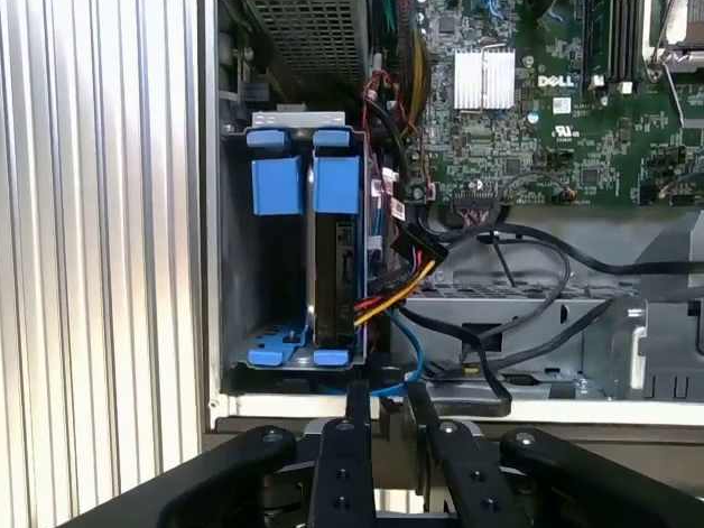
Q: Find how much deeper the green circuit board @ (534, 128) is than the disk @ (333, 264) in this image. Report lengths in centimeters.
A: roughly 11.7cm
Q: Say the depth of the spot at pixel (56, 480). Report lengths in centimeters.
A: roughly 39.7cm
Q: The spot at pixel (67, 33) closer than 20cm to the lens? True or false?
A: false
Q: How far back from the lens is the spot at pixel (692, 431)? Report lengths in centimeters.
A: roughly 19.4cm
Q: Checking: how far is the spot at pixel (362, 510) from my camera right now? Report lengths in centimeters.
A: roughly 7.7cm
